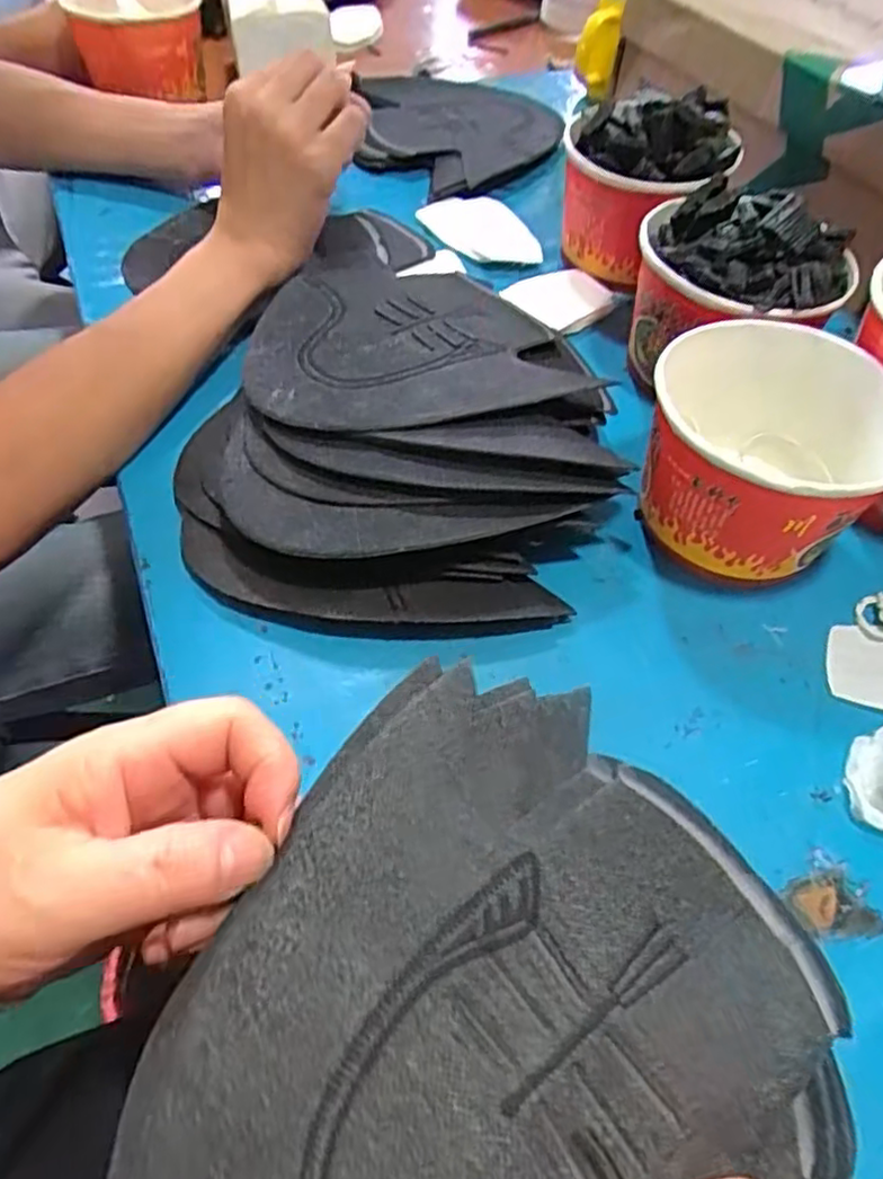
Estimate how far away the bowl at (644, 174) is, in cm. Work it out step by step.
Opposite edges: (631, 96), (631, 289)
Real span ≈ 13.7 cm
Span in the image = 289 - 96 = 193 px
Focal length ≈ 740 px
Distance from the camera = focal length × real span / span in the image = 740 × 13.7 / 193 = 52.5 cm
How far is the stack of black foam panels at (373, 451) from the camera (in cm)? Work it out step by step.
Opposite edges: (188, 442), (570, 616)
Real span ≈ 23.0 cm
Span in the image = √((570 - 188)² + (616 - 442)²) = 420 px
Distance from the camera = focal length × real span / span in the image = 740 × 23.0 / 420 = 40.5 cm
